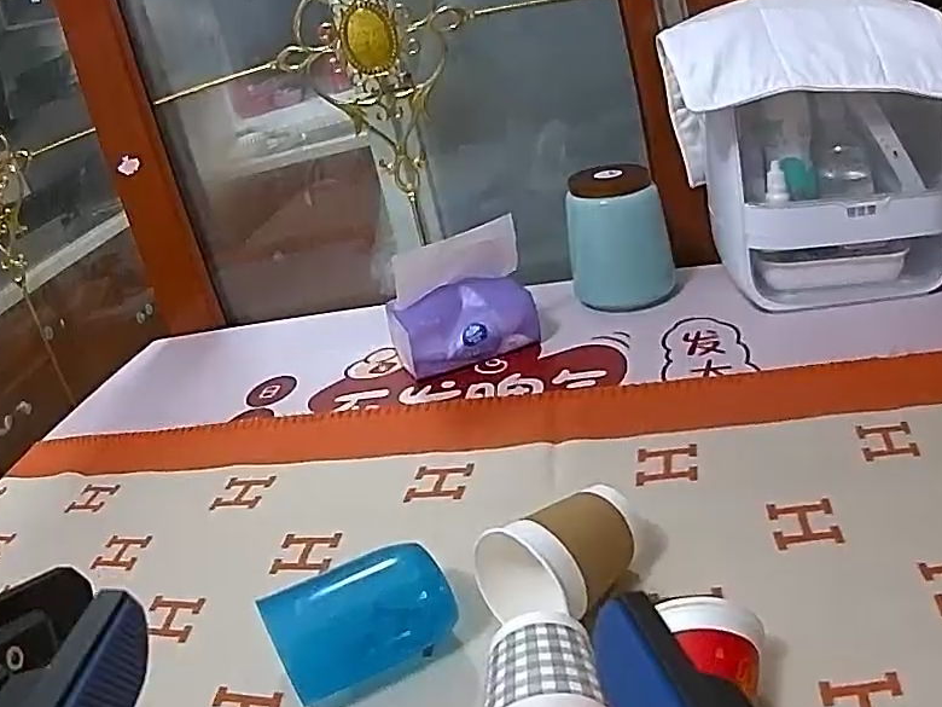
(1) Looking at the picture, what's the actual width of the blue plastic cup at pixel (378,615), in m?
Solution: 0.100 meters wide.
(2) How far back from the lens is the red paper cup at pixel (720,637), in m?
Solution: It's about 0.288 meters away.
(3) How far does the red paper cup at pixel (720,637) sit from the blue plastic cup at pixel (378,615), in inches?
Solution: I'd say 7.1 inches.
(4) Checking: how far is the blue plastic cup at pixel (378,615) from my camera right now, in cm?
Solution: It's roughly 38.7 centimeters from the lens.
